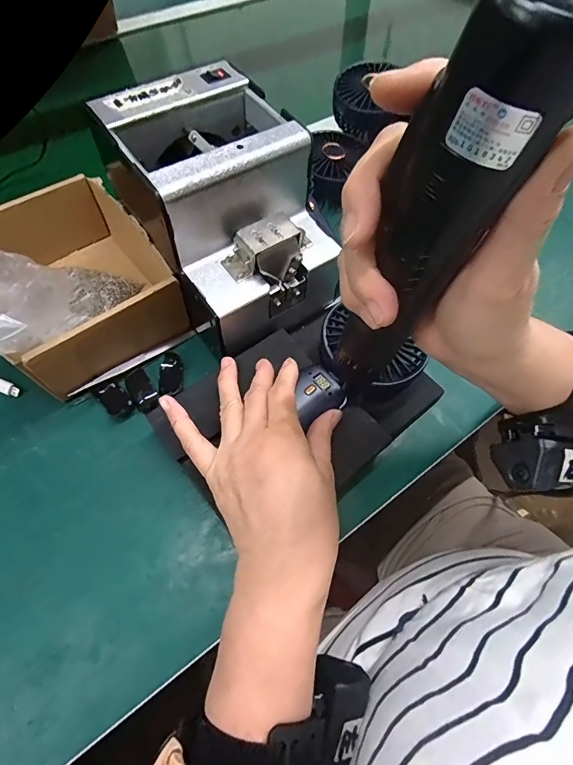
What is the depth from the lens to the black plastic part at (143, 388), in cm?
34.8
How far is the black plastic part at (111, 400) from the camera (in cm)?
34.3
